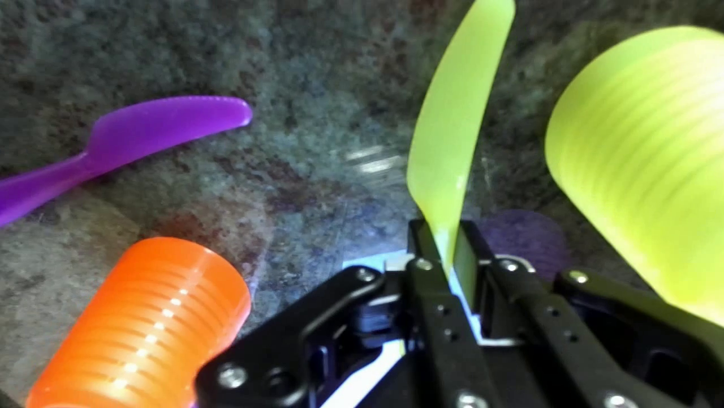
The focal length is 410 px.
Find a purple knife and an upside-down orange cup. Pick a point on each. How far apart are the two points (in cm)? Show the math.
Purple knife: pixel (153, 130), depth: about 18.2 cm
Upside-down orange cup: pixel (146, 328), depth: about 18.1 cm
Difference in the image plane: about 8.7 cm
Depth difference = 18.2 - 18.1 = 0.1 cm
Straight-line distance = sqrt(difference in the image plane^2 + depth difference^2) = sqrt(8.7^2 + 0.1^2) = 8.7 cm
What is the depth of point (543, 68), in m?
0.156
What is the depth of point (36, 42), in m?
0.169
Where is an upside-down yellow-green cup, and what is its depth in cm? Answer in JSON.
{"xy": [651, 164], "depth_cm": 11.3}
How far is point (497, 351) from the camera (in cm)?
9.4
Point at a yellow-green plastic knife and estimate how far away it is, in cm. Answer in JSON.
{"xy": [457, 124], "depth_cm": 14.6}
